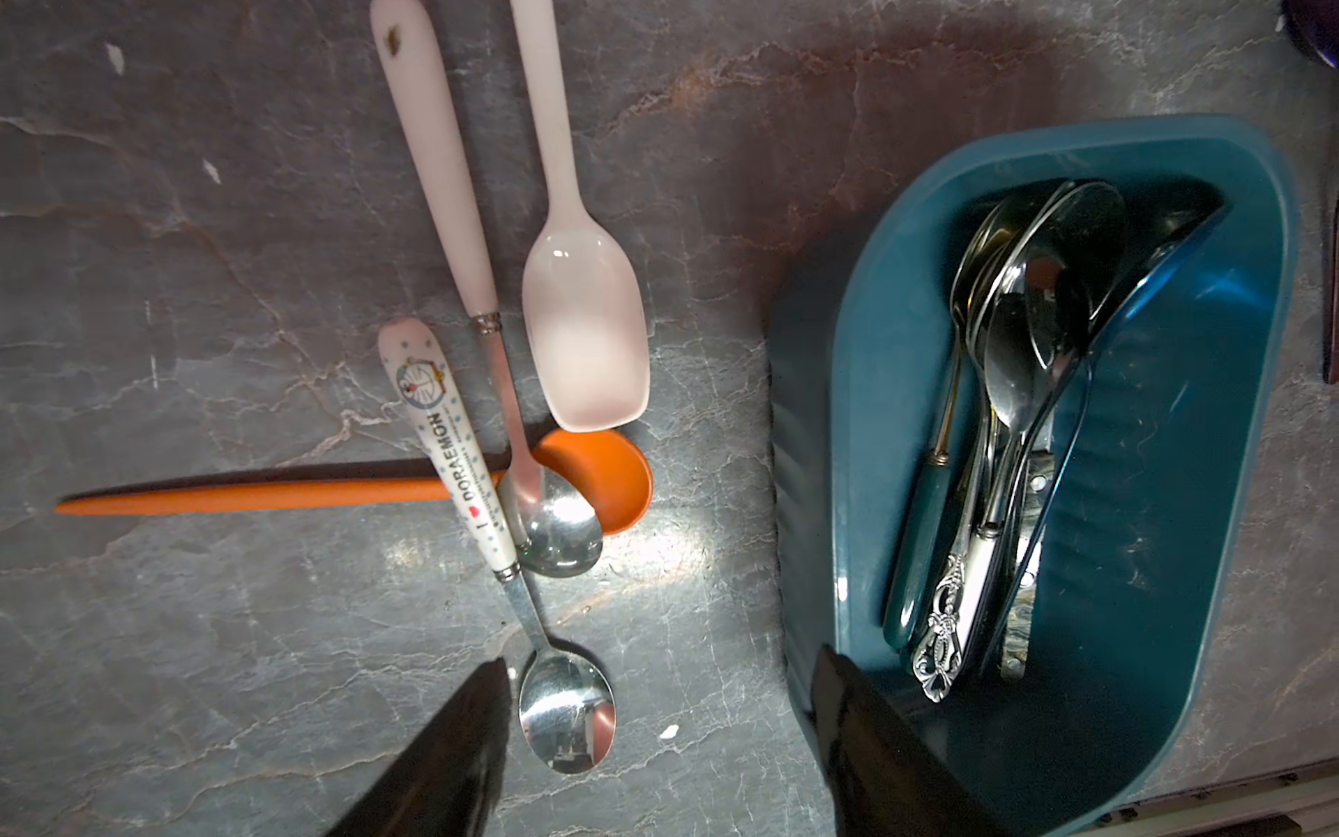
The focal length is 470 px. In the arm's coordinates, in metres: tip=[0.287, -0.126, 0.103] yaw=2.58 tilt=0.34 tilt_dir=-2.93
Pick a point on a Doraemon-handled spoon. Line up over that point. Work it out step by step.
Doraemon-handled spoon: at (454, 442)
Spot straight below the gripper: (611, 515)
Offset right in the picture ≈ -0.047 m
Offset up in the picture ≈ 0.032 m
Picture right, in the arm's axes = (cos(yaw), sin(yaw)) = (cos(2.58), sin(2.58)) = (-0.846, 0.533)
Picture up, in the arm's axes = (-sin(yaw), cos(yaw)) = (-0.533, -0.846)
Move = offset right · picture right + offset up · picture up = -0.047 · (-0.846, 0.533) + 0.032 · (-0.533, -0.846) = (0.023, -0.052) m
Goal = tip + move = (0.287, -0.126) + (0.023, -0.052) = (0.310, -0.178) m
Length of the move = √(0.023² + (-0.052)²) = 0.057 m
Lined up already (within 0.02 m)? 0.057 ≥ 0.02, so no
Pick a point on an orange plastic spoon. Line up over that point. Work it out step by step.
Orange plastic spoon: at (289, 491)
Spot straight below the gripper: (611, 515)
Offset right in the picture ≈ -0.100 m
Offset up in the picture ≈ 0.015 m
Picture right, in the arm's axes = (cos(yaw), sin(yaw)) = (cos(2.58), sin(2.58)) = (-0.846, 0.533)
Picture up, in the arm's axes = (-sin(yaw), cos(yaw)) = (-0.533, -0.846)
Move = offset right · picture right + offset up · picture up = -0.100 · (-0.846, 0.533) + 0.015 · (-0.533, -0.846) = (0.077, -0.066) m
Goal = tip + move = (0.287, -0.126) + (0.077, -0.066) = (0.364, -0.192) m
Length of the move = √(0.077² + (-0.066)²) = 0.101 m
Lined up already (within 0.02 m)? 0.101 ≥ 0.02, so no
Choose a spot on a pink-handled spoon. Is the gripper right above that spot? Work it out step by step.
Pink-handled spoon: at (563, 532)
Spot straight below the gripper: (611, 515)
Offset right in the picture ≈ -0.016 m
Offset up in the picture ≈ -0.004 m
Picture right, in the arm's axes = (cos(yaw), sin(yaw)) = (cos(2.58), sin(2.58)) = (-0.846, 0.533)
Picture up, in the arm's axes = (-sin(yaw), cos(yaw)) = (-0.533, -0.846)
Move = offset right · picture right + offset up · picture up = -0.016 · (-0.846, 0.533) + (-0.004) · (-0.533, -0.846) = (0.016, -0.005) m
Goal = tip + move = (0.287, -0.126) + (0.016, -0.005) = (0.303, -0.131) m
Length of the move = √(0.016² + (-0.005)²) = 0.017 m
Lined up (within 0.02 m)? 0.017 < 0.02, so yes
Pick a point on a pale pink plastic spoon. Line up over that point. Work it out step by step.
Pale pink plastic spoon: at (585, 342)
Spot straight below the gripper: (611, 515)
Offset right in the picture ≈ -0.007 m
Offset up in the picture ≈ 0.057 m
Picture right, in the arm's axes = (cos(yaw), sin(yaw)) = (cos(2.58), sin(2.58)) = (-0.846, 0.533)
Picture up, in the arm's axes = (-sin(yaw), cos(yaw)) = (-0.533, -0.846)
Move = offset right · picture right + offset up · picture up = -0.007 · (-0.846, 0.533) + 0.057 · (-0.533, -0.846) = (-0.024, -0.052) m
Goal = tip + move = (0.287, -0.126) + (-0.024, -0.052) = (0.263, -0.178) m
Length of the move = √((-0.024)² + (-0.052)²) = 0.057 m
Lined up already (within 0.02 m)? 0.057 ≥ 0.02, so no
